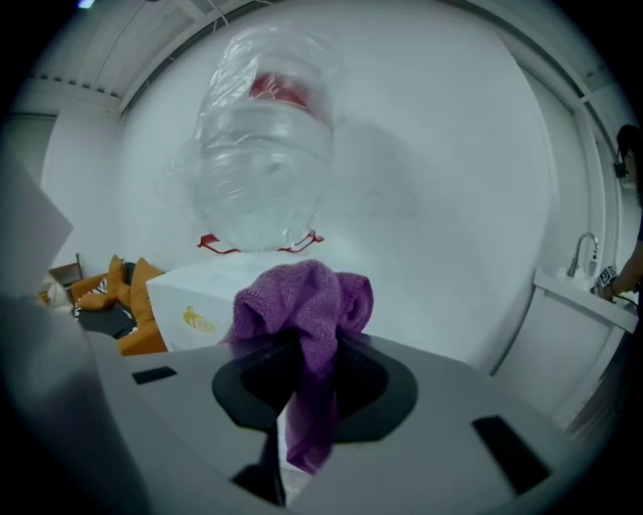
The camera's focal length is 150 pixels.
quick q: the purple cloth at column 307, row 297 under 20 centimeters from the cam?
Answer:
Yes
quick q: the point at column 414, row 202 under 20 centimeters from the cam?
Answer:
No
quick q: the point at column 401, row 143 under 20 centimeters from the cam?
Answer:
No
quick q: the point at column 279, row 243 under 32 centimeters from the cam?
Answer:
Yes
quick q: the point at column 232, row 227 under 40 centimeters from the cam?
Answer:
Yes
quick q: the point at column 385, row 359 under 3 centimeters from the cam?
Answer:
No
